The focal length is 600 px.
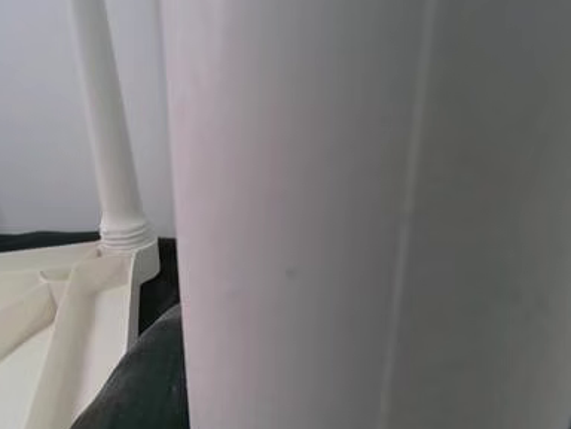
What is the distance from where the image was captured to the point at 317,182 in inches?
2.11

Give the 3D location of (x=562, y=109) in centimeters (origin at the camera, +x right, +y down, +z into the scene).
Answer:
(2.3, -0.9, 5.0)

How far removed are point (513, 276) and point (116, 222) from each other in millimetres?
541

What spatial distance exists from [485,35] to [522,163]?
0.011 meters

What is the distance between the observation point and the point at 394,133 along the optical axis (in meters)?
0.051

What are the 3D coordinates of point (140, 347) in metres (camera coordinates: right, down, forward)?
(-0.018, 0.016, 0.072)

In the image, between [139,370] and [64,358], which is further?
[64,358]

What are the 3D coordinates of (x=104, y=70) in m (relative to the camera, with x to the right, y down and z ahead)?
(-0.153, -0.121, 0.521)

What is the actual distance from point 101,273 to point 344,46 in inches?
21.09

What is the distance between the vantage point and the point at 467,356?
57 millimetres

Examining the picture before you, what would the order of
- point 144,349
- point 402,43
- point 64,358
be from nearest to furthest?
point 402,43 → point 144,349 → point 64,358

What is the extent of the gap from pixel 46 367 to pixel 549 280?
40.5 cm

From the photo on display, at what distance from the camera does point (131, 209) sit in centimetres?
56.6

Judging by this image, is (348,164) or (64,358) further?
(64,358)

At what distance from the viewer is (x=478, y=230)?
5.3cm

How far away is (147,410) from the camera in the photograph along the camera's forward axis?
0.060m

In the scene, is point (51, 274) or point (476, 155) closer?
point (476, 155)

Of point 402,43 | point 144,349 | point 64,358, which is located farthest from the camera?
point 64,358

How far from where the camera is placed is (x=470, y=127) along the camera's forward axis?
1.99 inches

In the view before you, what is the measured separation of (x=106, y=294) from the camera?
544 millimetres

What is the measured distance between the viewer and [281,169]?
0.179ft

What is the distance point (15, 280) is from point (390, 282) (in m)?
0.549

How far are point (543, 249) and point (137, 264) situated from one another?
1.744ft
